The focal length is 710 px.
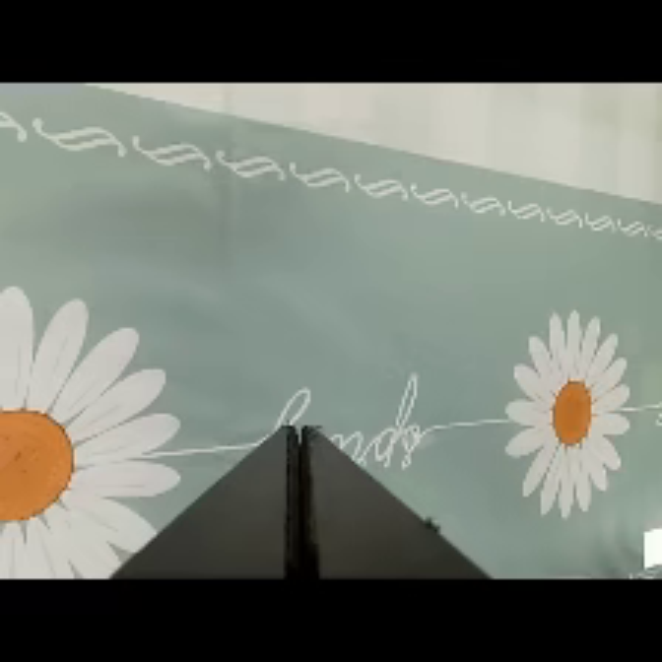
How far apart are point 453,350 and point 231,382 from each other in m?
0.128

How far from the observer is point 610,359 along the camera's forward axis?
43.9 cm

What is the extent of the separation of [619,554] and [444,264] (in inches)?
9.32

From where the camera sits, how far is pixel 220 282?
0.281m

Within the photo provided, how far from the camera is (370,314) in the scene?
32.6 centimetres

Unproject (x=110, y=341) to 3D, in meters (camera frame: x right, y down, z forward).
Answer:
(-0.071, 0.000, 0.256)

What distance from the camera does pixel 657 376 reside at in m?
0.471

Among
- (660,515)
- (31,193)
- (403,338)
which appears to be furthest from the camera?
(660,515)

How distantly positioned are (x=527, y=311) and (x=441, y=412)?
0.084 metres

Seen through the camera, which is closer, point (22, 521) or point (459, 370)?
point (22, 521)

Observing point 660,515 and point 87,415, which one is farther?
point 660,515

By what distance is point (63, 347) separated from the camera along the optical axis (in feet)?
0.807

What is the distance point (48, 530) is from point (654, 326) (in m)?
0.396

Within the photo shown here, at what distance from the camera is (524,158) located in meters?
0.387

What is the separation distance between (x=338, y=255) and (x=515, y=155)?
135 mm

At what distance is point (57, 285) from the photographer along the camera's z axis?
0.244 metres

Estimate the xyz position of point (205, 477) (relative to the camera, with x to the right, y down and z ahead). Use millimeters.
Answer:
(-40, 53, 279)

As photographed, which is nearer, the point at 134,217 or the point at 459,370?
the point at 134,217

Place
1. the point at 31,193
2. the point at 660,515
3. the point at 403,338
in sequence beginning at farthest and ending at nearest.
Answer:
1. the point at 660,515
2. the point at 403,338
3. the point at 31,193

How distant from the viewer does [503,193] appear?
1.242 feet

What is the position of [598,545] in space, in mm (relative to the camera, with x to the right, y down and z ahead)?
(178, 125, 436)

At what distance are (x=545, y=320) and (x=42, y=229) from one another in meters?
0.276

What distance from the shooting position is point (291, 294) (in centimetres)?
30.1
